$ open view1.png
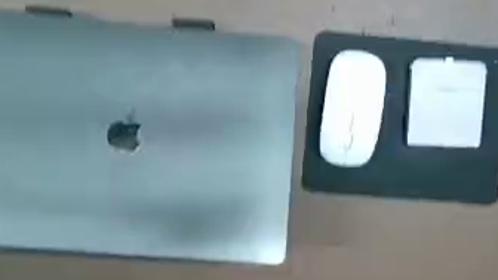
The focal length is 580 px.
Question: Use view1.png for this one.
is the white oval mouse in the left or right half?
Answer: right

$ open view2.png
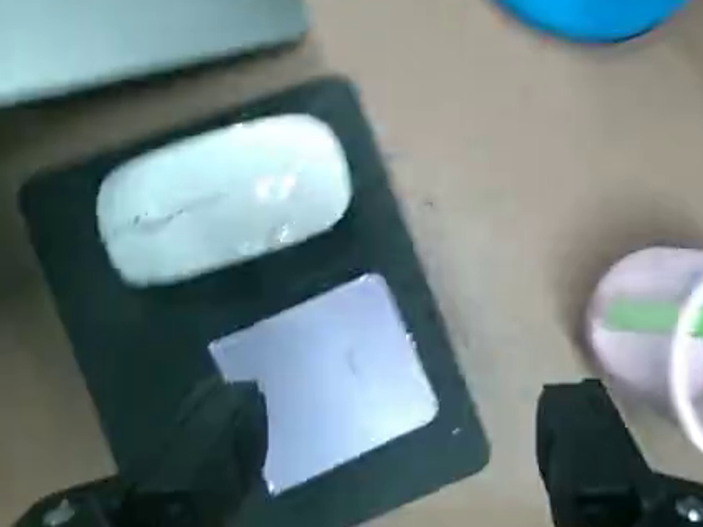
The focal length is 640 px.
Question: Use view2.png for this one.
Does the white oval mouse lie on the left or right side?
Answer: left

